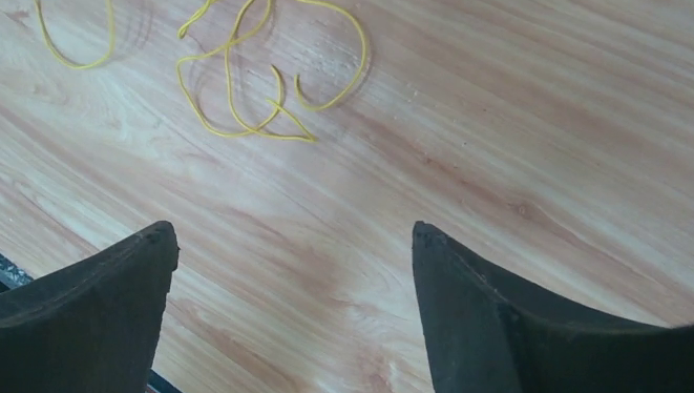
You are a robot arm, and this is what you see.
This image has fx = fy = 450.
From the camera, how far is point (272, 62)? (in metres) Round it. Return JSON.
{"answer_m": 0.26}
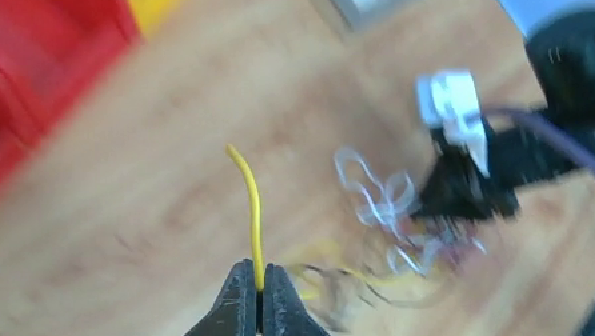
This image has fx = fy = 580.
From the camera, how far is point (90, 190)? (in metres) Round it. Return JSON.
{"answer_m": 0.44}
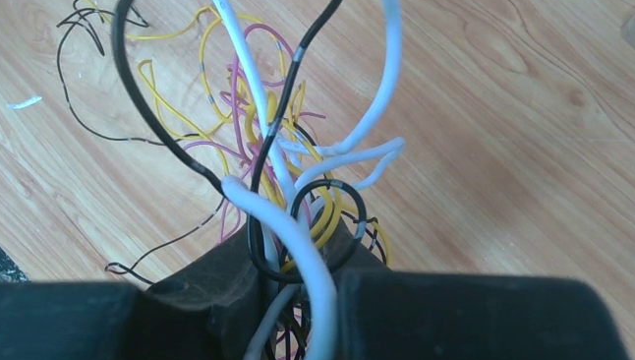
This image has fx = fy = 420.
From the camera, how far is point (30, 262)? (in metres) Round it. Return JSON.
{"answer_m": 0.34}
